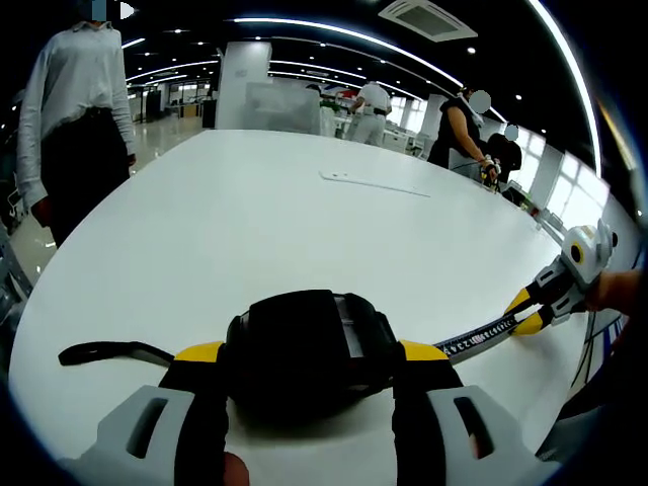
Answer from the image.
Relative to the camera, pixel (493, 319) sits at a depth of 197 millimeters.
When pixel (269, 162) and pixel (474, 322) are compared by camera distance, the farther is pixel (269, 162).
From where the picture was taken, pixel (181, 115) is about 3858 millimeters away.
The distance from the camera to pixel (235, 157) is 474 millimeters.
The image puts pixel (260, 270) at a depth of 203 millimeters.
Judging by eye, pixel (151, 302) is 141 millimeters from the camera.
